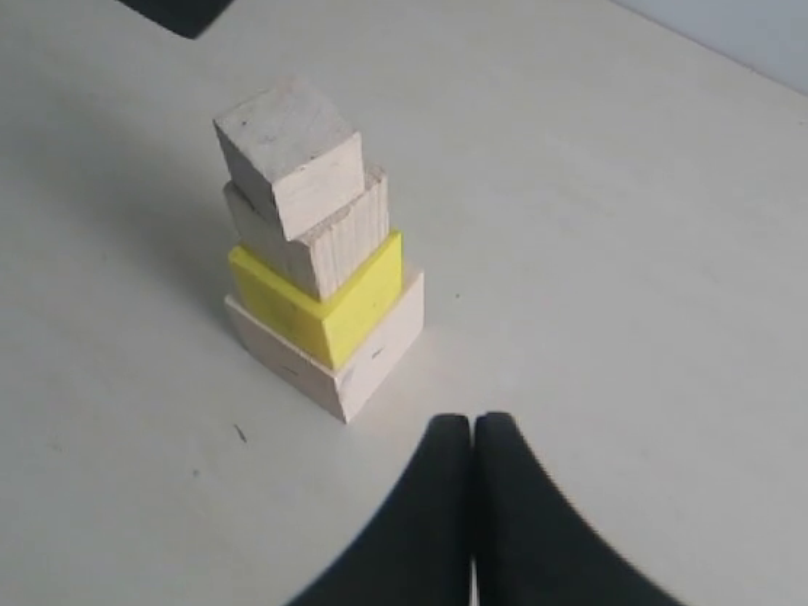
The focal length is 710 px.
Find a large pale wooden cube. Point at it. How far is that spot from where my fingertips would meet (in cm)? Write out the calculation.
Where the fingertips would meet: pixel (472, 469), depth ≈ 12.0 cm
Large pale wooden cube: pixel (292, 151), depth ≈ 26.3 cm
Ahead = object depth - fingertip depth = 26.3 - 12.0 = 14.3 cm
Right of the fingertips ≈ -6.4 cm
Down from the fingertips ≈ -7.6 cm
Distance = √(ahead² + right² + down²) = √(14.3² + (-6.4)² + (-7.6)²) = 17.4 cm
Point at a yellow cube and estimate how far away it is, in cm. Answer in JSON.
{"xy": [327, 329], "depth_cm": 33.7}
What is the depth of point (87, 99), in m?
0.569
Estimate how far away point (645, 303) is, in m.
0.502
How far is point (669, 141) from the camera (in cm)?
57.9
